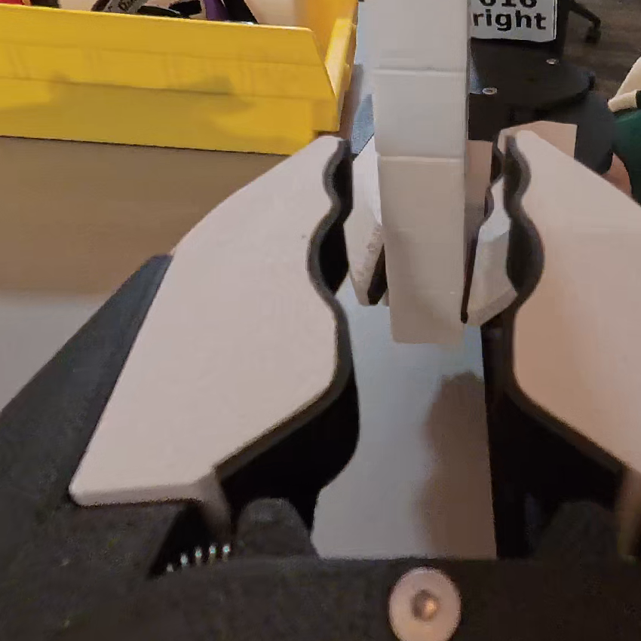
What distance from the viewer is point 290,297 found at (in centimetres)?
9.0

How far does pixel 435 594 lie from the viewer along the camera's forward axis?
5.7cm

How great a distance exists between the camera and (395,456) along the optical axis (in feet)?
0.924

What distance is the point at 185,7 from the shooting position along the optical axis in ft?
1.502

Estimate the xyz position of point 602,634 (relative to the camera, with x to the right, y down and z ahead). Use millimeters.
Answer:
(23, 24, 51)

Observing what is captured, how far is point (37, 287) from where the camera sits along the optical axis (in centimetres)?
35.5

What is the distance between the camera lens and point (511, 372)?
0.075m

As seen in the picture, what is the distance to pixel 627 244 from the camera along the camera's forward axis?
0.288ft

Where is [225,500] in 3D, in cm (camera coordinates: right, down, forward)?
(-0.9, 1.8, 7.2)

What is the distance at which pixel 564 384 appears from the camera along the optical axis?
7.2 centimetres

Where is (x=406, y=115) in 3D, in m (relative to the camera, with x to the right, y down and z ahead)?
(0.018, -0.044, 0.122)

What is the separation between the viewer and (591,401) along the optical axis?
7.0 cm
